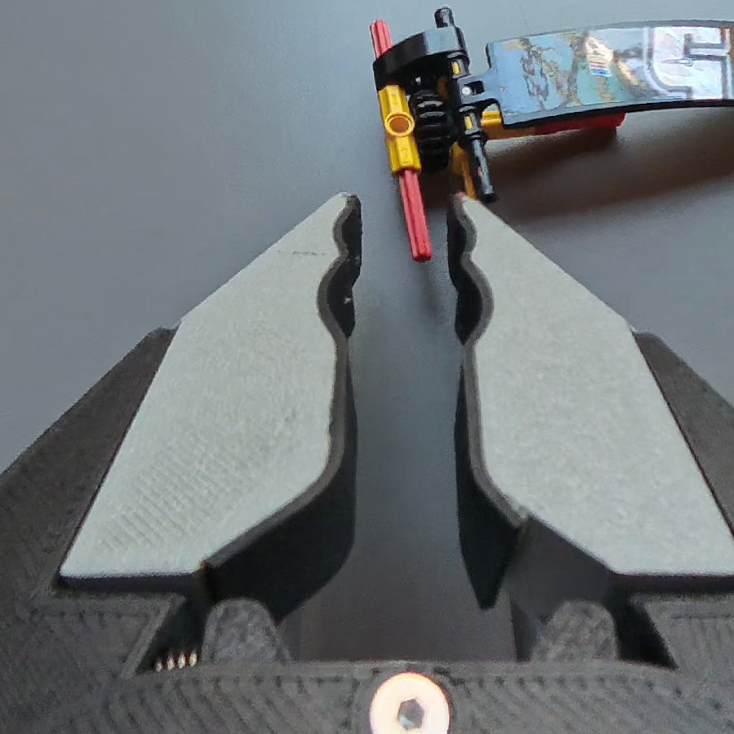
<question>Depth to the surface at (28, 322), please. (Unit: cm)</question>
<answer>Somewhere near 18.0cm.</answer>
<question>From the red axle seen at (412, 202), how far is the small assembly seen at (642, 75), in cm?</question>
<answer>About 6.1cm, straight-line.</answer>
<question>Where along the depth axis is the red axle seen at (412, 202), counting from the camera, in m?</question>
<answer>Its depth is about 0.152m.</answer>
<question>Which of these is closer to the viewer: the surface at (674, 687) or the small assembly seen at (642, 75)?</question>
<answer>Going with the surface at (674, 687).</answer>
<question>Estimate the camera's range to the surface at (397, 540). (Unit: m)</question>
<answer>Depth: 0.154m.</answer>
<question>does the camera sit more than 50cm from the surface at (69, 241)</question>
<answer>no</answer>
